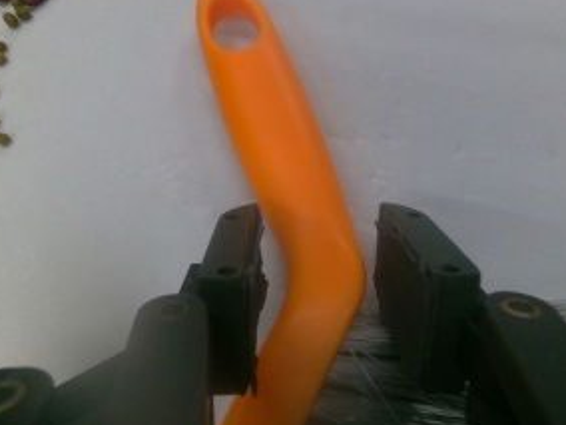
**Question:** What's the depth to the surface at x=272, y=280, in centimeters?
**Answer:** 10.2 cm.

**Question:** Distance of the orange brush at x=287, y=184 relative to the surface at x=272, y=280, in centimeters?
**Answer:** 2.3 cm.

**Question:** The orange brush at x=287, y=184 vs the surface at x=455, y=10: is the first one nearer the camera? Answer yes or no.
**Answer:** Yes.

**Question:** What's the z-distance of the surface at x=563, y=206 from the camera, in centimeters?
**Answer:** 11.9 cm.

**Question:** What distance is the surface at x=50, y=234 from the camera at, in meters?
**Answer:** 0.129 m.

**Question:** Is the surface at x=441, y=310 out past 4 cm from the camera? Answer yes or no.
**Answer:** Yes.

